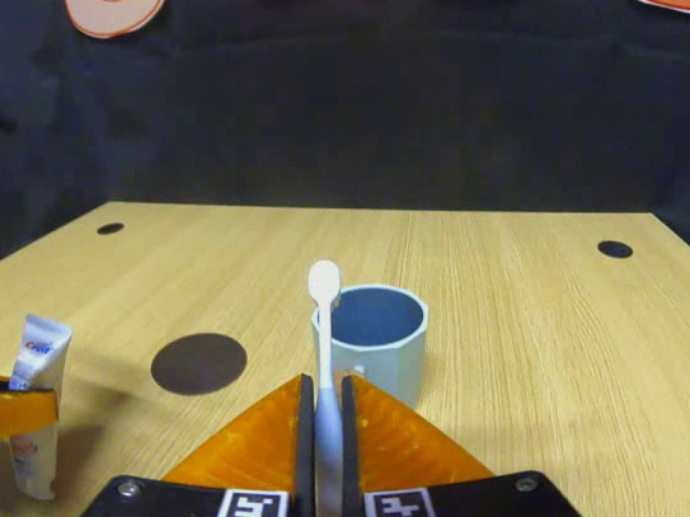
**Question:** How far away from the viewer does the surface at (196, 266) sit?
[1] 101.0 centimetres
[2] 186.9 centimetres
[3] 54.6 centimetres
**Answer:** 3

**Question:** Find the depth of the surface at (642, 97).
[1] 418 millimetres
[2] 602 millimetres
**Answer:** 1

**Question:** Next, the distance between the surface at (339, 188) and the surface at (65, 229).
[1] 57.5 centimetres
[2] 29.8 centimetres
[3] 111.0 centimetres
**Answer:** 1

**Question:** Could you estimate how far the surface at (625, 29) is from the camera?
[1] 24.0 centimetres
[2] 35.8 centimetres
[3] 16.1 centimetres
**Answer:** 2

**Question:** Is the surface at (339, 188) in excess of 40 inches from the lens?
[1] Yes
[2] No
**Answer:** 2

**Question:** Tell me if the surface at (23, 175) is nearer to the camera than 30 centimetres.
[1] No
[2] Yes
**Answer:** 1

